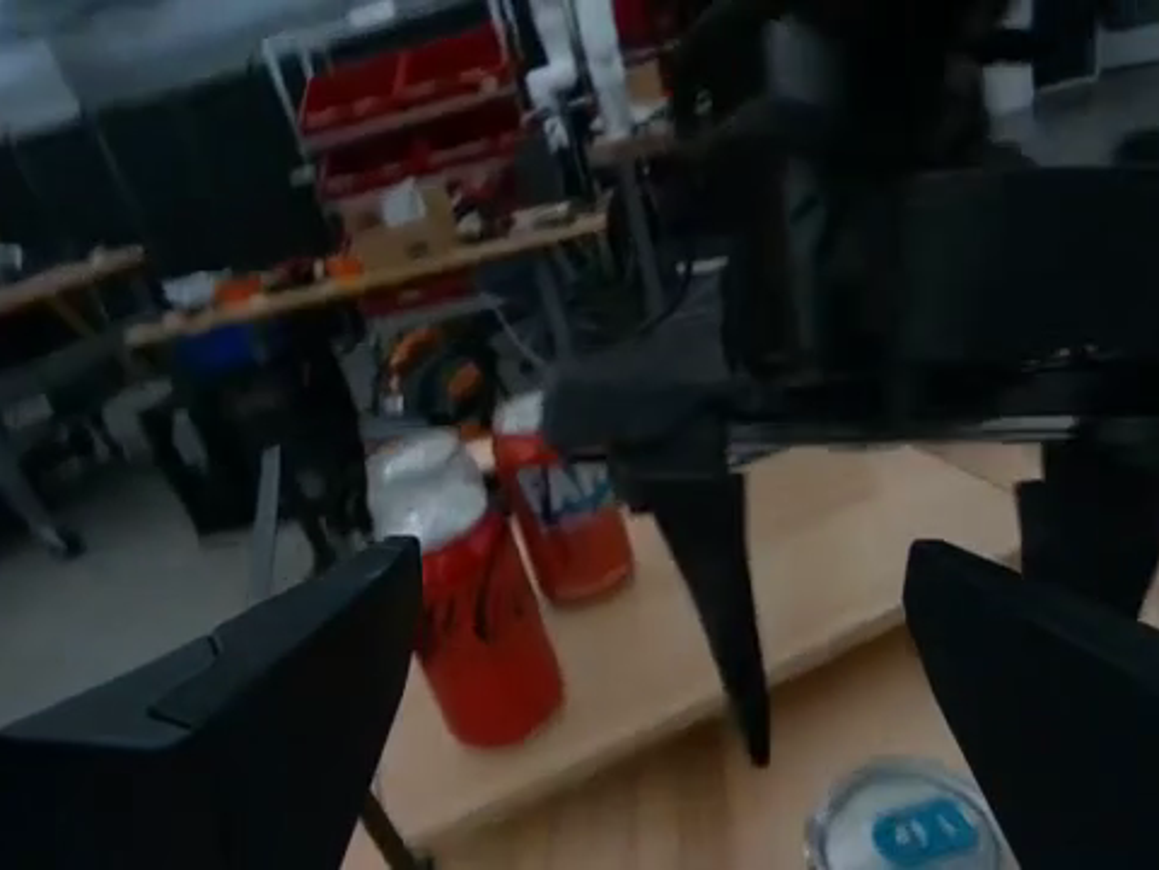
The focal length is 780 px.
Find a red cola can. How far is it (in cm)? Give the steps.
Pixel: (573, 523)
Edges: (524, 397), (598, 596)
Size in the image = √((598 - 524)² + (596 - 397)²) = 212 px
Physical size ≈ 12.9 cm
Distance = focal length × physical size / size in the image = 780 × 12.9 / 212 = 47.5 cm
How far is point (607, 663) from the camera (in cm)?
43.1
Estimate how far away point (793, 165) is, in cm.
18.5
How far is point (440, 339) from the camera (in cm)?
240.2
